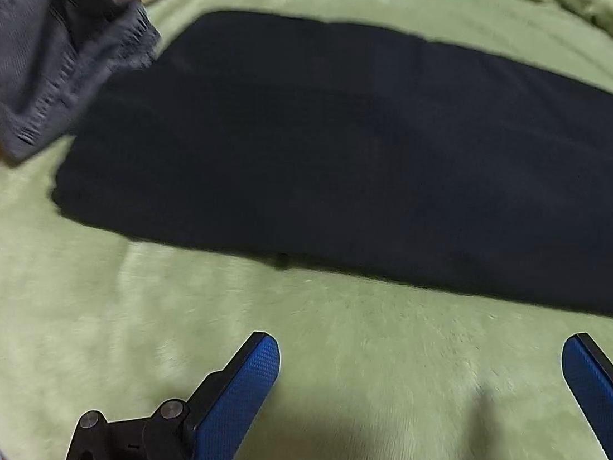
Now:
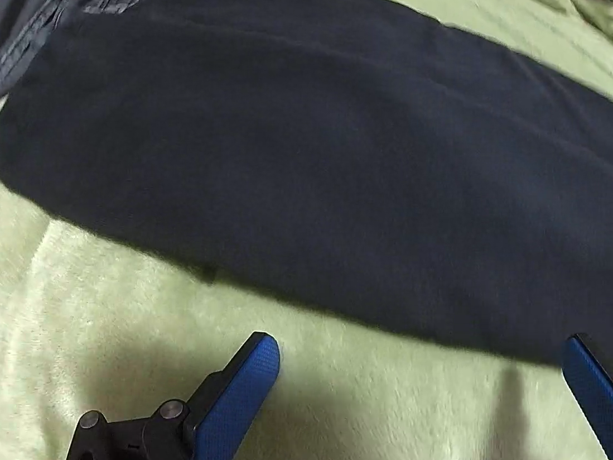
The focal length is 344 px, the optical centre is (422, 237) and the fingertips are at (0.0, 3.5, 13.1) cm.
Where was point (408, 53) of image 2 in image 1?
[400, 74]
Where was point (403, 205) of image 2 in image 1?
[412, 200]
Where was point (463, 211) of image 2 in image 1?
[458, 198]
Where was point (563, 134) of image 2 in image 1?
[541, 125]
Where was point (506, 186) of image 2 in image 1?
[489, 175]
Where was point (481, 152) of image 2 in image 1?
[468, 151]
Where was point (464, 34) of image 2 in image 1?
[449, 47]
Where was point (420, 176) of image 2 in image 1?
[422, 176]
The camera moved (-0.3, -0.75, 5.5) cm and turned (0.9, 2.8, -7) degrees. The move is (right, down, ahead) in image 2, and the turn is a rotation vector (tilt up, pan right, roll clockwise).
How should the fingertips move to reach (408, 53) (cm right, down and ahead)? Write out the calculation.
Match in image 1: (400, 74)
Lens distortion: too large to triangulate
Depth by eye: about 22.5 cm
Right of the camera: about -1.1 cm
Down from the camera: about -13.4 cm
Offset = (right, down, depth) - fingertips = (-1.1, -13.4, 22.5) - (0.0, 3.5, 13.1) = (-1.1, -16.9, 9.4) cm
Between the fingers? no
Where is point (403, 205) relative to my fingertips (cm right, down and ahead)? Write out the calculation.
Match in image 1: (412, 200)
Lens distortion: small
Corrected for the turn = (412, 200) rotated by (-0.9, -2.8, 7) degrees = (399, 203)
Parallax in x = 399 - 403 = -4 px, too small to triangulate
Depth by eye: about 13.6 cm
Right of the camera = (x - centre x) * depth / focal length = (403 - 422) * 13.6 / 344 = -0.8 cm
Down from the camera = (y - centre y) * depth / focal length = (205 - 237) * 13.6 / 344 = -1.3 cm
Offset = (right, down, depth) - fingertips = (-0.8, -1.3, 13.6) - (0.0, 3.5, 13.1) = (-0.8, -4.8, 0.5) cm
Between the fingers? no
